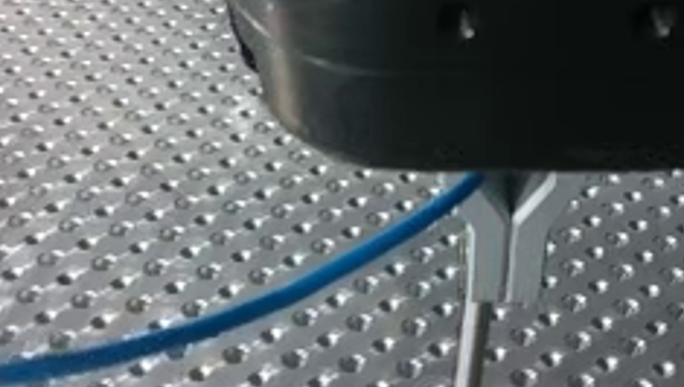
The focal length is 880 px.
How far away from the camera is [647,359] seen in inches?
11.93

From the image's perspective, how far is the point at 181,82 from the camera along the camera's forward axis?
0.452 meters

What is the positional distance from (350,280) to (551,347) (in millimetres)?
80

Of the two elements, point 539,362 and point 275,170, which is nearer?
point 539,362

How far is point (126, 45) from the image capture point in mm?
482

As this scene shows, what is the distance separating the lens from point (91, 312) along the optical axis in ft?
1.072

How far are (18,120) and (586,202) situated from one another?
26.1cm

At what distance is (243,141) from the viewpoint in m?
0.412

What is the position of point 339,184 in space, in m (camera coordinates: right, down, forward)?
(-0.001, -0.004, 0.389)

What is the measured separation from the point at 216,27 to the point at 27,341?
0.234 m

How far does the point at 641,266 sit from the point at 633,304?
2.2 centimetres

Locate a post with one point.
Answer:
(470, 350)

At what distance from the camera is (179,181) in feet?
1.274

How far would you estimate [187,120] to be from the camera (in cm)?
42.5

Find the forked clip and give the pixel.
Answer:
(510,225)

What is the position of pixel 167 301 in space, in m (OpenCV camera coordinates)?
(-0.063, 0.040, 0.330)

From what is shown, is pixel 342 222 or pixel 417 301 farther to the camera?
pixel 342 222

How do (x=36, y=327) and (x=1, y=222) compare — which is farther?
(x=1, y=222)

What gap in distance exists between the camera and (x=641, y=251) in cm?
34.9
